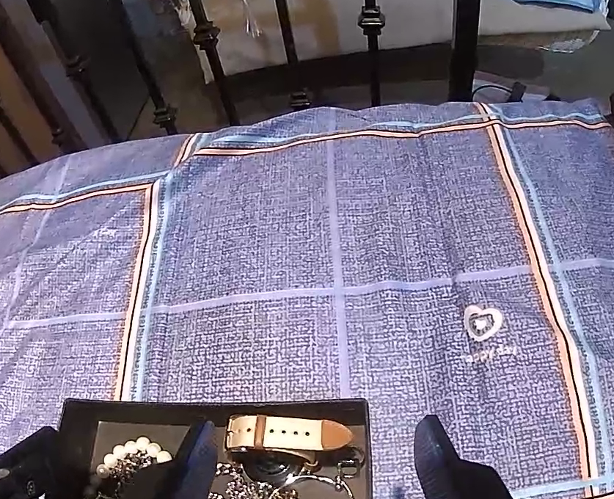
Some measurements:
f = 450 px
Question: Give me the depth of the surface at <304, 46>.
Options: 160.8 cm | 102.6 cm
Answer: 102.6 cm

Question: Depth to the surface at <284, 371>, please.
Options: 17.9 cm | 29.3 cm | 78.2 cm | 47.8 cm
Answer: 29.3 cm

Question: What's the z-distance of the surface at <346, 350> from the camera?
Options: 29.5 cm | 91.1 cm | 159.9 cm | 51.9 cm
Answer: 29.5 cm

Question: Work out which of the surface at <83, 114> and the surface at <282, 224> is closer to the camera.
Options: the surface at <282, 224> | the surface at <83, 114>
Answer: the surface at <282, 224>

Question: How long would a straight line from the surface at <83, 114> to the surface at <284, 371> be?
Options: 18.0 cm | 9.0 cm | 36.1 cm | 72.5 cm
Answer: 72.5 cm

